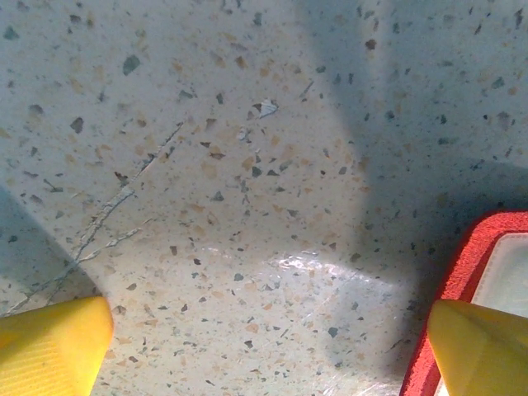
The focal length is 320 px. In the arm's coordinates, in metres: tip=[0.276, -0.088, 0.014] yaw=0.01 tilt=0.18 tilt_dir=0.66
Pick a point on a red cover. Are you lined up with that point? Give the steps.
Red cover: pixel (459, 285)
Going straight down, the gripper lands at: (265, 302)
Error right in the image ~ 0.057 m
Error up in the image ~ 0.007 m
Image right, in the arm's axes = (cos(yaw), sin(yaw)) = (cos(0.01), sin(0.01)) = (1.000, 0.010)
Image up, in the arm's axes = (-sin(yaw), cos(yaw)) = (-0.010, 1.000)
Move = error right * image right + error up * image up = 0.057 * (1.000, 0.010) + 0.007 * (-0.010, 1.000) = (0.057, 0.008) m
Goal = tip + move = (0.276, -0.088) + (0.057, 0.008) = (0.333, -0.080) m
Distance to move = sqrt(0.057**2 + 0.008**2) = 0.058 m
Lined up (within 0.02 m)? 0.058 >= 0.02, so no
